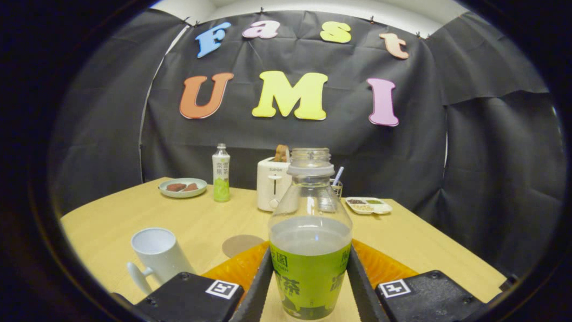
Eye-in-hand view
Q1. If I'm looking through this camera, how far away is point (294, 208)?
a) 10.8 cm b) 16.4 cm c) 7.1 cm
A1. a) 10.8 cm

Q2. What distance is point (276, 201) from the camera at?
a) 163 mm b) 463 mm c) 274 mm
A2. b) 463 mm

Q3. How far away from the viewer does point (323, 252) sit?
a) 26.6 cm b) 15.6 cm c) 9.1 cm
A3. c) 9.1 cm

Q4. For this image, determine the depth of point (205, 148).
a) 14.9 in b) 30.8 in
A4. b) 30.8 in

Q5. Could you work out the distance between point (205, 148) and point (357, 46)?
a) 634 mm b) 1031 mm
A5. b) 1031 mm

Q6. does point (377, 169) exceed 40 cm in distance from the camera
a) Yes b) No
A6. a) Yes

